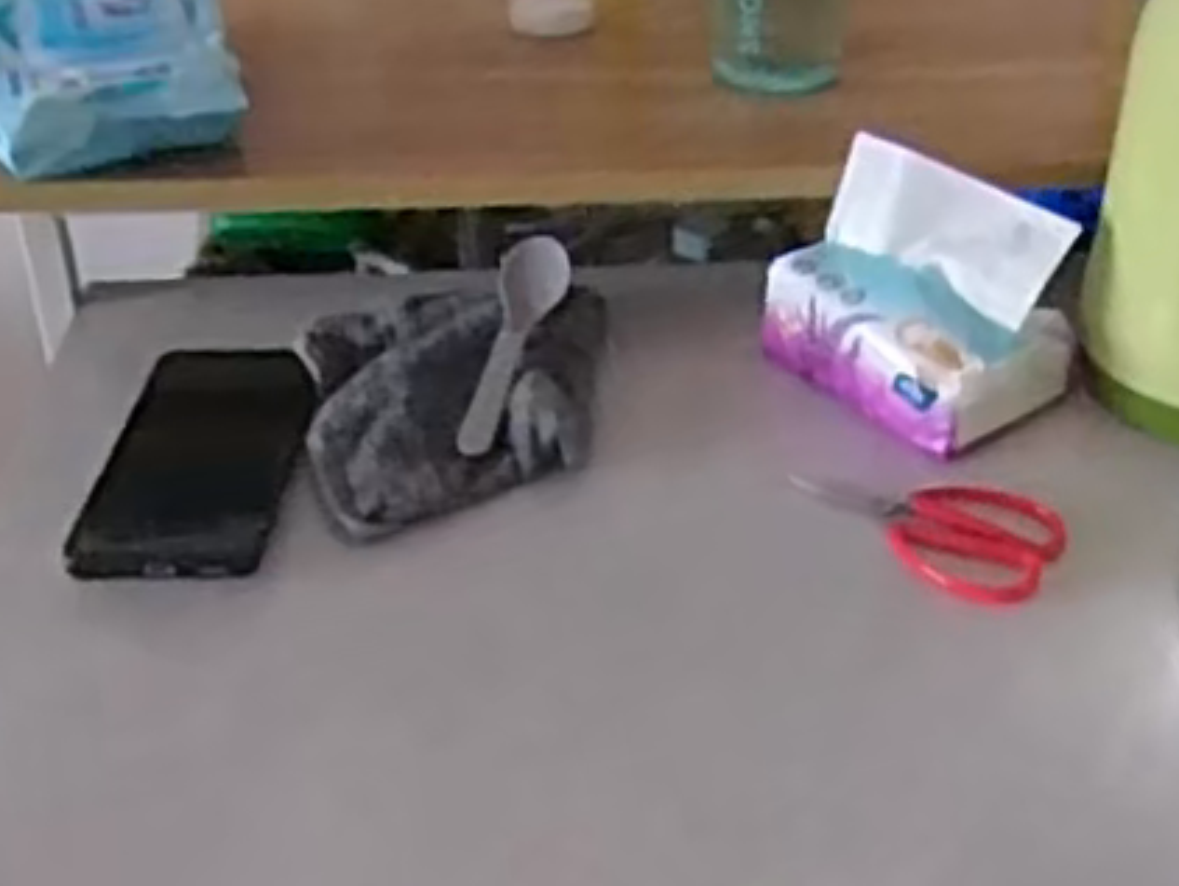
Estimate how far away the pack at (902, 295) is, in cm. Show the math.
Opposite edges: (771, 262), (1065, 391)
Real size across the view ≈ 14.9 cm
Apparent size = √((1065 - 771)² + (391 - 262)²) = 321 px
Focal length ≈ 1640 px
Distance from the camera = focal length × real size / apparent size = 1640 × 14.9 / 321 = 76.1 cm
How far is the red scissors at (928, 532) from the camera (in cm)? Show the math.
Opposite edges: (791, 481), (1065, 527)
Real size across the view ≈ 11.8 cm
Apparent size = √((1065 - 791)² + (527 - 481)²) = 278 px
Distance from the camera = focal length × real size / apparent size = 1640 × 11.8 / 278 = 69.6 cm
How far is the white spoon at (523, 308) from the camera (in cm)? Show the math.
Opposite edges: (541, 235), (486, 454)
Real size across the view ≈ 10.3 cm
Apparent size = √((541 - 486)² + (454 - 235)²) = 226 px
Distance from the camera = focal length × real size / apparent size = 1640 × 10.3 / 226 = 74.7 cm
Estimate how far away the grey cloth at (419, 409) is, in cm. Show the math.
Opposite edges: (303, 347), (605, 347)
Real size across the view ≈ 13.7 cm
Apparent size = 605 - 303 = 302 px
Distance from the camera = focal length × real size / apparent size = 1640 × 13.7 / 302 = 74.4 cm
